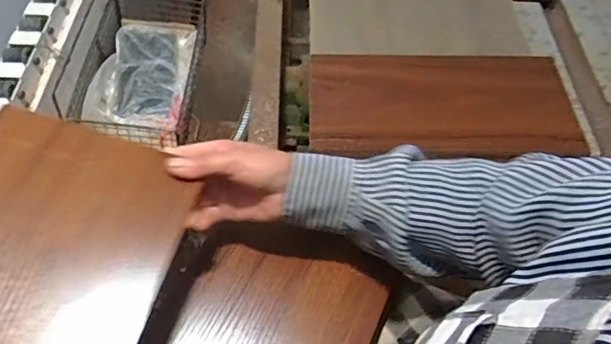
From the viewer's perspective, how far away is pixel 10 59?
554 mm

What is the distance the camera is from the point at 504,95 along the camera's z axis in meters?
0.794

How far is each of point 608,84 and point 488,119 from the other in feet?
5.480

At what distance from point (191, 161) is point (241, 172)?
4.6cm

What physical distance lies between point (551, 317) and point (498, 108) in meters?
0.542

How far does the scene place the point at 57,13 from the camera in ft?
1.999

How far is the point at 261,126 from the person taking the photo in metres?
0.904

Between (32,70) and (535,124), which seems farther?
(535,124)

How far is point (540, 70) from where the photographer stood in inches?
32.49

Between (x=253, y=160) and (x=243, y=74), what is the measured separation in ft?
5.073

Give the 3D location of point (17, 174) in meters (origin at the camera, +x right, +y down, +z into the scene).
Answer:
(-0.240, 0.002, 0.431)

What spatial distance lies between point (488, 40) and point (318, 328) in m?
0.685

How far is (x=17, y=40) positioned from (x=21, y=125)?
161 mm

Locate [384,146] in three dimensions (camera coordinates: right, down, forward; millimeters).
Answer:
(111, -35, 726)

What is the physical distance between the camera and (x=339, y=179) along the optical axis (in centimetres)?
47.0

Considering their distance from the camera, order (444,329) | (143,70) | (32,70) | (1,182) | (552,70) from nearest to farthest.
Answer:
(444,329) < (1,182) < (32,70) < (143,70) < (552,70)

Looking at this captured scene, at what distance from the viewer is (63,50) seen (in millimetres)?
603

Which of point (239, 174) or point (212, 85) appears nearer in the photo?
point (239, 174)

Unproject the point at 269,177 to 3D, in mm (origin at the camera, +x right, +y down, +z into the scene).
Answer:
(-32, 5, 457)

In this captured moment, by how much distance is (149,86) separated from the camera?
0.721 metres

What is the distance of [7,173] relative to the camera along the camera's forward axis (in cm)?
43.0

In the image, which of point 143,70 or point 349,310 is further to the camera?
point 143,70

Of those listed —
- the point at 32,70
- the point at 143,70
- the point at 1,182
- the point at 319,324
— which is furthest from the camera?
the point at 143,70
